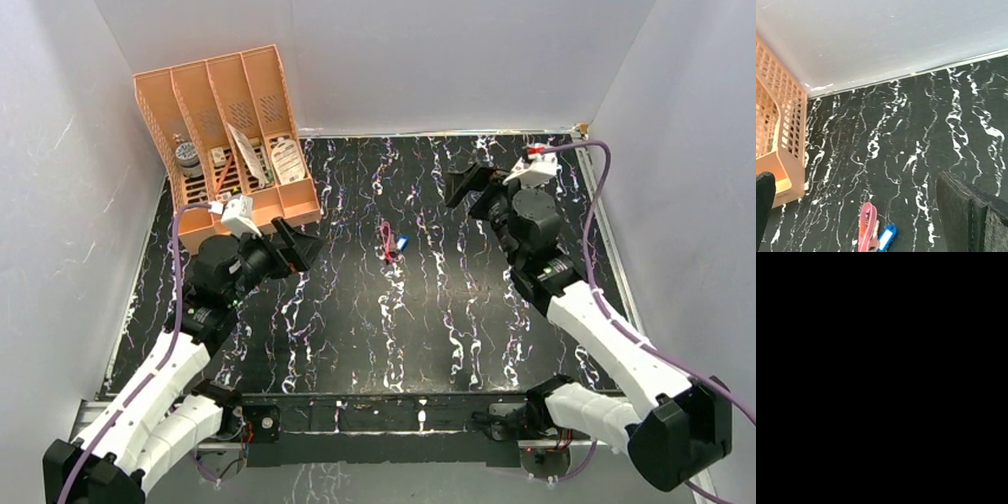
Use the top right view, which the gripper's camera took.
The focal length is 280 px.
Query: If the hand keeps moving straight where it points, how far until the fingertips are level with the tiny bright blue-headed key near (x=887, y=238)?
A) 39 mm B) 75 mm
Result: B) 75 mm
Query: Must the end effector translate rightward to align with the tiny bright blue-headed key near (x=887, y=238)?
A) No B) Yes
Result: B) Yes
